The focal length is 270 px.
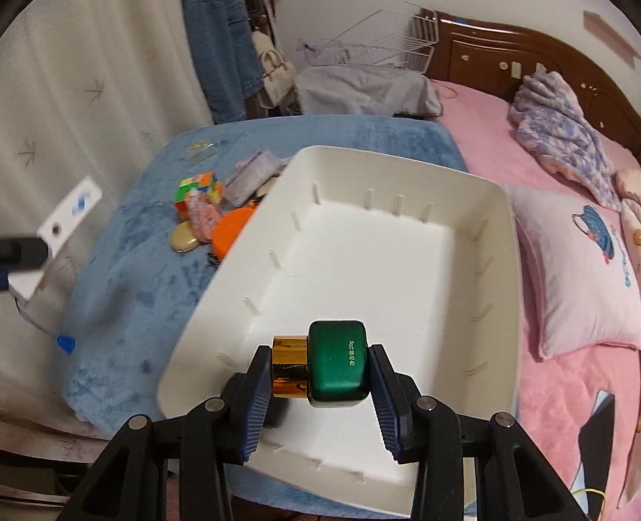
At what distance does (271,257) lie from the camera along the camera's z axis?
0.286 meters

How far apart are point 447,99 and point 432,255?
3.000ft

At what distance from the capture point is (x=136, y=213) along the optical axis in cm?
41.7

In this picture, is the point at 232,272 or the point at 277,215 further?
the point at 277,215

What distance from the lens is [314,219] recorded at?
348 millimetres

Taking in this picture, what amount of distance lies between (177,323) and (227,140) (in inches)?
16.10

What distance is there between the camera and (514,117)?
75.3cm

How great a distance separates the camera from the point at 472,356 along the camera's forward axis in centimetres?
21.8

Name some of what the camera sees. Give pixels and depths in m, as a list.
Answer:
- white tray (497, 245): 0.238 m
- pale wrapped pack (254, 176): 0.347 m

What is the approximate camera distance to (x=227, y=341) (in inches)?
9.11

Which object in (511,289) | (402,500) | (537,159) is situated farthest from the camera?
(537,159)

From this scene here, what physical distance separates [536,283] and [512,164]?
43.7cm

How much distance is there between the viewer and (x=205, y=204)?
314 mm

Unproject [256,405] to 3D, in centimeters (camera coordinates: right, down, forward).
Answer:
(-2.1, 4.8, 7.8)

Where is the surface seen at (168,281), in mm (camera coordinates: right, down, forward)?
(-202, 24, 316)

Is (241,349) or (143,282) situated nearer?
(241,349)

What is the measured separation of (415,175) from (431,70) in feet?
3.555

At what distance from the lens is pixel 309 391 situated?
0.099 metres
